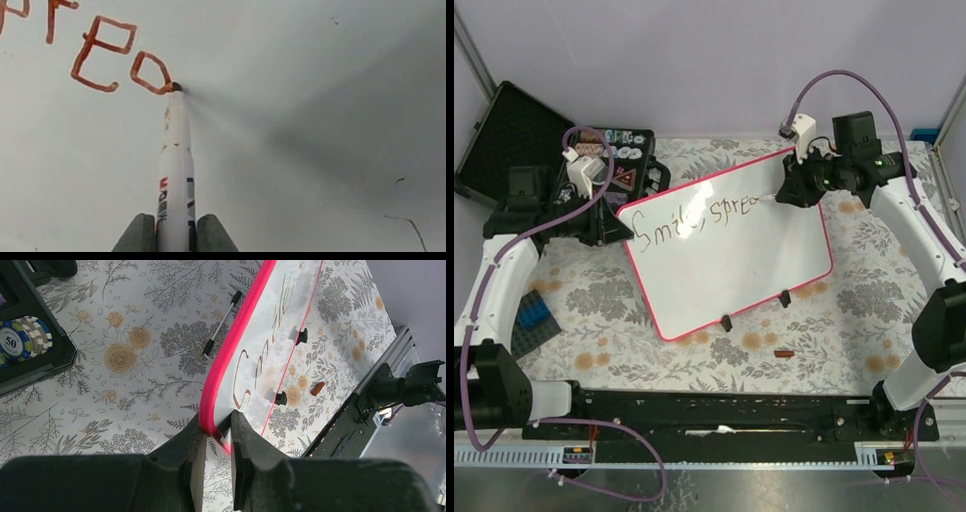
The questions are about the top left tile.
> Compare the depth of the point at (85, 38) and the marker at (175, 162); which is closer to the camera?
The marker at (175, 162), I think.
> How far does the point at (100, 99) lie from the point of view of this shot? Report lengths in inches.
That's 8.0in.
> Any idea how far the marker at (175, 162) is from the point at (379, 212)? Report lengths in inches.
My estimate is 2.8in.
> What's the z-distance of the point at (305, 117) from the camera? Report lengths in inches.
Close to 6.8in.
